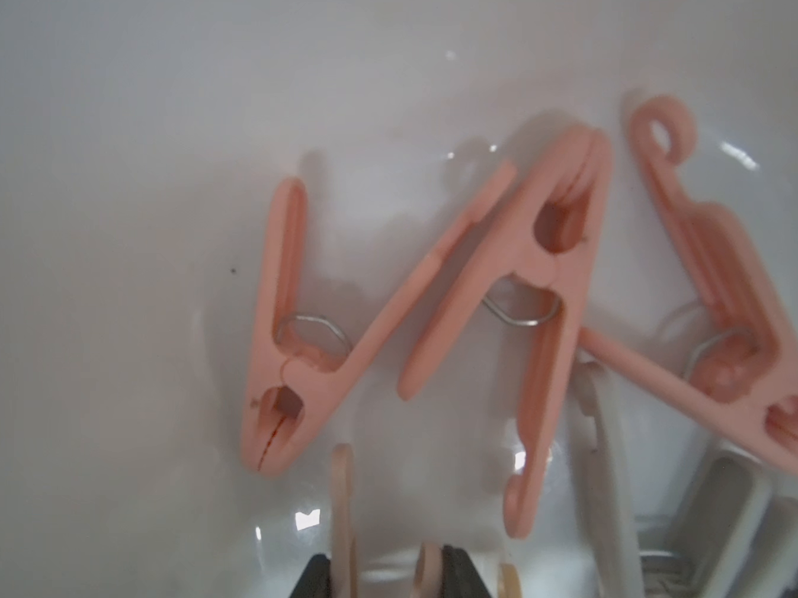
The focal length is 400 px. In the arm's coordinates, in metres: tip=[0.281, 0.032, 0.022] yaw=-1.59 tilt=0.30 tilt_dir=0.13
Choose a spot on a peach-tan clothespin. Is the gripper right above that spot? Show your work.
Peach-tan clothespin: at (342, 517)
Spot straight below the gripper: (389, 545)
Offset right in the picture ≈ -0.011 m
Offset up in the picture ≈ 0.014 m
Picture right, in the arm's axes = (cos(yaw), sin(yaw)) = (cos(-1.59), sin(-1.59)) = (-0.019, -1.000)
Picture up, in the arm's axes = (-sin(yaw), cos(yaw)) = (1.000, -0.019)
Move = offset right · picture right + offset up · picture up = -0.011 · (-0.019, -1.000) + 0.014 · (1.000, -0.019) = (0.014, 0.011) m
Target = tip + move = (0.281, 0.032) + (0.014, 0.011) = (0.295, 0.043) m
Distance to move = √(0.014² + 0.011²) = 0.018 m
Lined up (within 0.02 m)? 0.018 < 0.02, so yes
